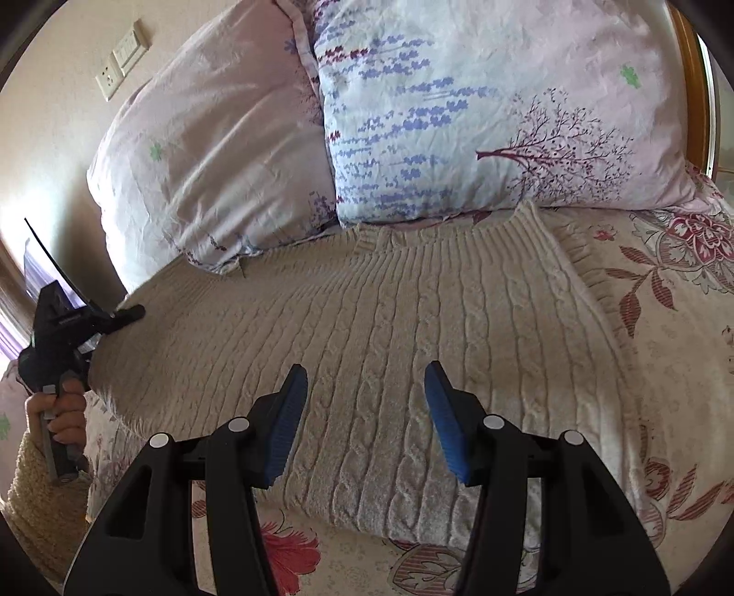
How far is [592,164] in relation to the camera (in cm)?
14.9

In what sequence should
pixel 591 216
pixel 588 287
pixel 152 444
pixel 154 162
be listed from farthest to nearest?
pixel 154 162 > pixel 591 216 > pixel 588 287 > pixel 152 444

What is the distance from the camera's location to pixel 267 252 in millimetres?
336

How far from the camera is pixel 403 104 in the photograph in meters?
0.192

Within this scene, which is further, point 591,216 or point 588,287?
point 591,216

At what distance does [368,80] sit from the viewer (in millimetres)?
193

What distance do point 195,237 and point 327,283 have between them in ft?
0.692

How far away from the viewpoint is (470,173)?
0.201m

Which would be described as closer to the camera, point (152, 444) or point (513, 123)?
point (152, 444)

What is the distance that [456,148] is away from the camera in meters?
0.193

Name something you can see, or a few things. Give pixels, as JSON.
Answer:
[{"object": "wall socket", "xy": [111, 78]}, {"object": "bedspread", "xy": [679, 321]}, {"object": "cream cable-knit sweater", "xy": [390, 330]}]

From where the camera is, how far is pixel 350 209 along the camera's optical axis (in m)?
0.272

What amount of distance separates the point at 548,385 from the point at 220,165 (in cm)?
35.0

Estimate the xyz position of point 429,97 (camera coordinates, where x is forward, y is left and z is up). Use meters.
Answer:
(0.180, -0.050, 0.161)

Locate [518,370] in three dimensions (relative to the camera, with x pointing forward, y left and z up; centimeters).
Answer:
(12.6, -7.8, -3.7)

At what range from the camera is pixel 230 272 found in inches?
13.11

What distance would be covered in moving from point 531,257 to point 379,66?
7.96 inches

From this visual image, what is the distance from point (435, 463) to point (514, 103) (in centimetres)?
24.3
